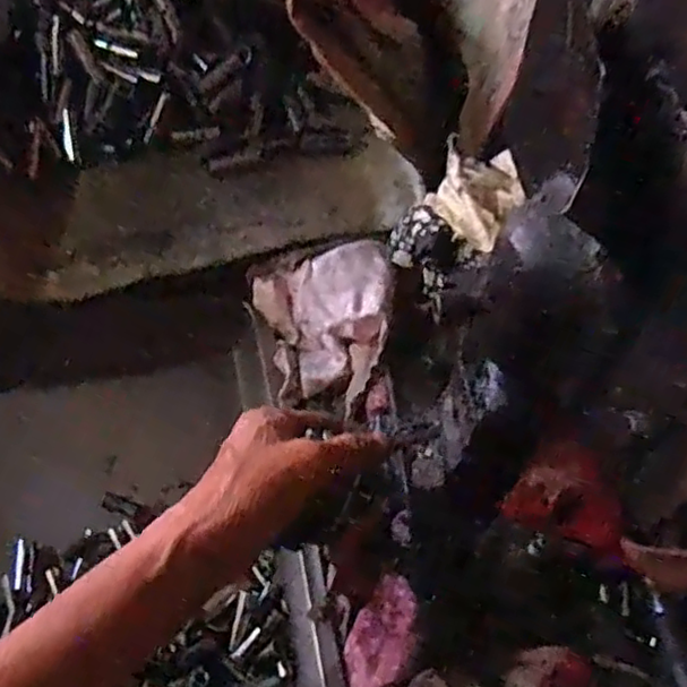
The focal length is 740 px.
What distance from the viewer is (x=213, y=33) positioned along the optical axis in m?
0.564

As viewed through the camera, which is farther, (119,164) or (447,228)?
(119,164)

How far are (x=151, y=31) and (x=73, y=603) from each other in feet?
1.405

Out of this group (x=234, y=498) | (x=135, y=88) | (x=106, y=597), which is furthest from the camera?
(x=135, y=88)

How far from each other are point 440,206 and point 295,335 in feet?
0.505

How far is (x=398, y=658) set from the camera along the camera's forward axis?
38.8cm

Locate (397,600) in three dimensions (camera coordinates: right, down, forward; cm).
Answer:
(3.1, 14.7, 40.6)

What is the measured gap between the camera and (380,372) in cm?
45.9

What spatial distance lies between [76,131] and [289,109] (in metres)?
0.155

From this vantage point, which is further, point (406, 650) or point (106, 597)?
point (406, 650)

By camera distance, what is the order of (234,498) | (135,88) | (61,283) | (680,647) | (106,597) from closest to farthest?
1. (106,597)
2. (234,498)
3. (680,647)
4. (61,283)
5. (135,88)

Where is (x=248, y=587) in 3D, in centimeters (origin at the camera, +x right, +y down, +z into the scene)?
(-5.9, 15.2, 43.7)

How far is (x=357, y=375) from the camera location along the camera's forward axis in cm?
47.0

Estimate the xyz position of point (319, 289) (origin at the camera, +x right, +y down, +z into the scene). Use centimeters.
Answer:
(-1.6, -3.2, 48.4)

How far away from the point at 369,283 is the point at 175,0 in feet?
0.853

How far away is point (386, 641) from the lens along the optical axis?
393 millimetres

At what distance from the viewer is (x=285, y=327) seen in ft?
1.693

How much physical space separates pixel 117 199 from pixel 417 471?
295mm

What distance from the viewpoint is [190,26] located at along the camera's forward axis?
562mm

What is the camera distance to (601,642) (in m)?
0.404

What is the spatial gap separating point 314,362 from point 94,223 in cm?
18.5

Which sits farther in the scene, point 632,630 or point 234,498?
point 632,630

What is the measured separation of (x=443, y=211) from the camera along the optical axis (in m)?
0.399
